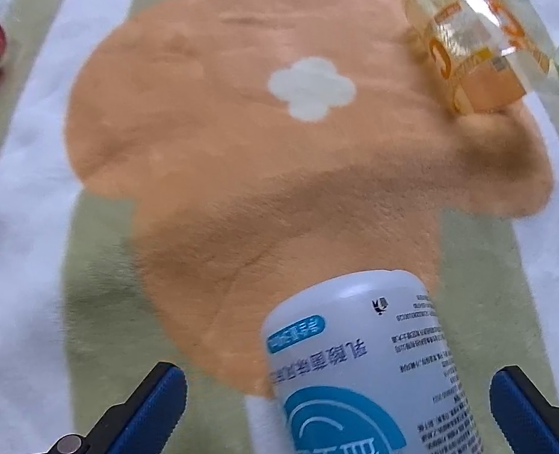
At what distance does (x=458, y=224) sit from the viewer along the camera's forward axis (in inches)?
6.54

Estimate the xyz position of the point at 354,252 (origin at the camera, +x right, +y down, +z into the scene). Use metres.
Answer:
(0.032, 0.011, 0.156)

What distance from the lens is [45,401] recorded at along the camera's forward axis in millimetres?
123

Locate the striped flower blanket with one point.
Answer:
(9, 269)

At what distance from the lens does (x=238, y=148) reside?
17.1 centimetres

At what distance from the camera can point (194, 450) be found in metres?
0.123

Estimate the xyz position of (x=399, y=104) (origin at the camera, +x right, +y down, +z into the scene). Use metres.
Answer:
(0.063, -0.068, 0.188)

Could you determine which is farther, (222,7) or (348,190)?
(222,7)

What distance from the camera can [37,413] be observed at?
0.397ft

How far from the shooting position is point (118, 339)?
13.6 centimetres

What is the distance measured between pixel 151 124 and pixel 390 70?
13.4 centimetres

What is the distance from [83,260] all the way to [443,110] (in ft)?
0.648

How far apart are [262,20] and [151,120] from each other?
9.6 cm

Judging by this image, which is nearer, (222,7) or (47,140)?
(47,140)

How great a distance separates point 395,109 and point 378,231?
73mm

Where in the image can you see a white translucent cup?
(376, 407)

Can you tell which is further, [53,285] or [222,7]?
[222,7]

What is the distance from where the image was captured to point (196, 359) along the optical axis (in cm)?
13.6

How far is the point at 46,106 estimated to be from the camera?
0.181 m
